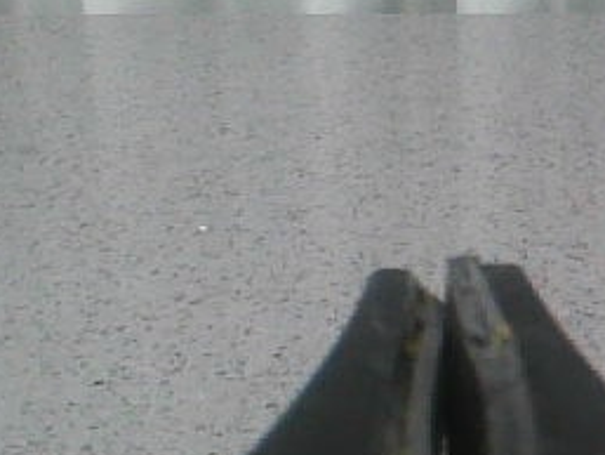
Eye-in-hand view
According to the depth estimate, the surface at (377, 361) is 10.0 cm from the camera.
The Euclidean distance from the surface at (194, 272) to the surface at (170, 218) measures 4.7 cm.
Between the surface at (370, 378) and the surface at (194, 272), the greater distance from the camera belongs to the surface at (194, 272).
